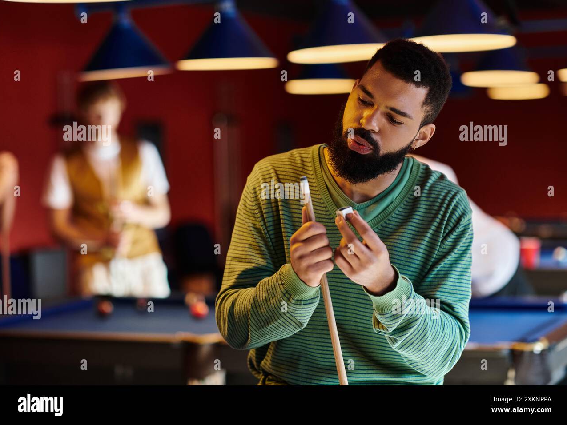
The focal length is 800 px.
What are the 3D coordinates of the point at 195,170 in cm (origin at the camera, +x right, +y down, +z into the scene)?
(-82, -39, 739)

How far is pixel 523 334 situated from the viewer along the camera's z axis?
2.95m

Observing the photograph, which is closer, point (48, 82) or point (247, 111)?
point (48, 82)

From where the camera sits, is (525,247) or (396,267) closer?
(396,267)

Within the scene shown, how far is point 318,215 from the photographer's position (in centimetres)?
161

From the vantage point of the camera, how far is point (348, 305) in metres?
1.59

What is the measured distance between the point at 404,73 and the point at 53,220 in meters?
2.99

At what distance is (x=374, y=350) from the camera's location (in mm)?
1593

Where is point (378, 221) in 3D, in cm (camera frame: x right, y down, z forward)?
(19, 2, 160)

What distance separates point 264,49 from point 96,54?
82 cm

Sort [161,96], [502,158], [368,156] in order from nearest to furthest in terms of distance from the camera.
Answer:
[368,156] → [161,96] → [502,158]

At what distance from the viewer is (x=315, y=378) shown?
161 centimetres

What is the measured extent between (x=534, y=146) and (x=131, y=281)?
5.41 metres

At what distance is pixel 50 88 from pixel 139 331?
3.16m

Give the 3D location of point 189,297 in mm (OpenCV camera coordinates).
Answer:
(-426, 383, 3614)

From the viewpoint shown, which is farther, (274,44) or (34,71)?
(274,44)

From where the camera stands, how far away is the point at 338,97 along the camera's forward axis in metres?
2.16

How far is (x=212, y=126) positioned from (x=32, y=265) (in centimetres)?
299

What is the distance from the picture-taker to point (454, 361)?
1592 mm

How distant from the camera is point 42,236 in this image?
5.61 m

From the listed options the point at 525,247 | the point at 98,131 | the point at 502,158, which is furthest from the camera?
the point at 502,158

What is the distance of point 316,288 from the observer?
1.44 meters

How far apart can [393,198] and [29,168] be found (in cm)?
431
